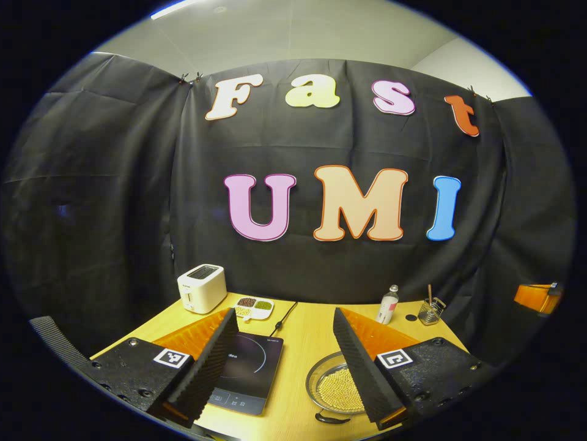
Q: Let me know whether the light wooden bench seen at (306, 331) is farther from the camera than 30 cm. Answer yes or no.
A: yes
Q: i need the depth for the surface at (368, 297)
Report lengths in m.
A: 0.726 m
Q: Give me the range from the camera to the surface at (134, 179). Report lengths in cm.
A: 64.1 cm
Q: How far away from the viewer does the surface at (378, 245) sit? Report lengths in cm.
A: 67.0 cm
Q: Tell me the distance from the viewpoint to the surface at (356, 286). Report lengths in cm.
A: 72.3 cm
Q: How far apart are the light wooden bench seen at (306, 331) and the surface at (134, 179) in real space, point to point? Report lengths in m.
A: 1.002 m
